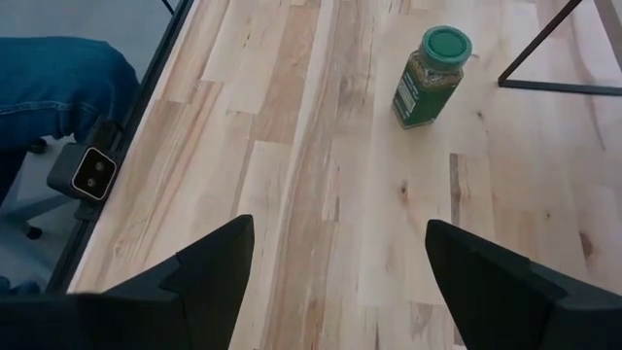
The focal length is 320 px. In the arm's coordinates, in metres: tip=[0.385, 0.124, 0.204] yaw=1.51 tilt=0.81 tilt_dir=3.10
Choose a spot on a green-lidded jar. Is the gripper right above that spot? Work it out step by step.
Green-lidded jar: at (432, 74)
Going straight down, the gripper lands at: (328, 294)
Error right in the image ≈ 0.100 m
Error up in the image ≈ 0.185 m
Image right, in the arm's axes = (cos(yaw), sin(yaw)) = (cos(1.51), sin(1.51)) = (0.061, 0.998)
Image up, in the arm's axes = (-sin(yaw), cos(yaw)) = (-0.998, 0.061)
Move = error right × image right + error up × image up = 0.100 × (0.061, 0.998) + 0.185 × (-0.998, 0.061) = (-0.179, 0.111) m
Target = tip + move = (0.385, 0.124) + (-0.179, 0.111) = (0.206, 0.235) m
Distance to move = √((-0.179)² + 0.111²) = 0.211 m
Lined up (within 0.02 m)? 0.211 ≥ 0.02, so no
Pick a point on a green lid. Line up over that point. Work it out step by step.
Green lid: at (445, 48)
Going straight down, the gripper lands at: (328, 294)
Error right in the image ≈ 0.106 m
Error up in the image ≈ 0.196 m
Image right, in the arm's axes = (cos(yaw), sin(yaw)) = (cos(1.51), sin(1.51)) = (0.061, 0.998)
Image up, in the arm's axes = (-sin(yaw), cos(yaw)) = (-0.998, 0.061)
Move = error right × image right + error up × image up = 0.106 × (0.061, 0.998) + 0.196 × (-0.998, 0.061) = (-0.189, 0.118) m
Target = tip + move = (0.385, 0.124) + (-0.189, 0.118) = (0.196, 0.242) m
Distance to move = √((-0.189)² + 0.118²) = 0.223 m
Lined up before moving (within 0.02 m)? 0.223 ≥ 0.02, so no
